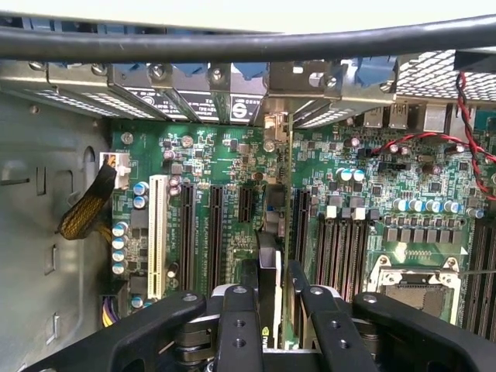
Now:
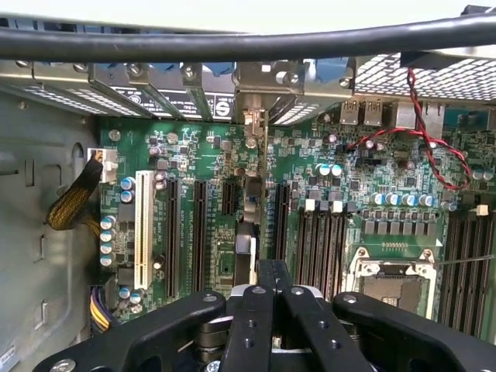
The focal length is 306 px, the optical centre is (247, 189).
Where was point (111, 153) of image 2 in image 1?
[123, 157]
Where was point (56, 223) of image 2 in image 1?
[69, 233]
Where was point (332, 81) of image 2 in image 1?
[373, 85]
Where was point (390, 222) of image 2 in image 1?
[414, 229]
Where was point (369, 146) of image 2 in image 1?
[393, 150]
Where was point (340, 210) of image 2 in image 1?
[363, 217]
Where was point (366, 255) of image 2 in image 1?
[387, 263]
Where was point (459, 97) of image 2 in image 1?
[494, 99]
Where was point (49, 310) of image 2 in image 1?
[61, 323]
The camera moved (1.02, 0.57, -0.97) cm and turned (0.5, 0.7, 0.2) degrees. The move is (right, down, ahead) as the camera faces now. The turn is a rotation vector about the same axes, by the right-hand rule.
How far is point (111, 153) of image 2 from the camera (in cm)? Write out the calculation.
Same point in image 1: (123, 157)
Lens distortion: small
With the camera's turn undone = (123, 157) rotated by (-0.5, -0.7, -0.2) degrees = (119, 160)
Shift in x = 119 − 111 = 8 px, too small to triangulate
Estimated depth ≈ 21.3 cm
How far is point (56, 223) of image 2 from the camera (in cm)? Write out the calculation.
Same point in image 1: (69, 233)
Lens distortion: small
With the camera's turn undone = (69, 233) rotated by (-0.5, -0.7, -0.2) degrees = (64, 237)
Shift in y = 237 − 223 = 14 px
Pixels from centre = 237 − 189 = 48 px
Depth = (focal length × move down − pixels from centre × move ahead) / shift = (306 × 0.57 − 48 × (-0.97)) / 14 = (174.42 − (-46.56)) / 14 = 220.98 / 14 = 15.8 cm
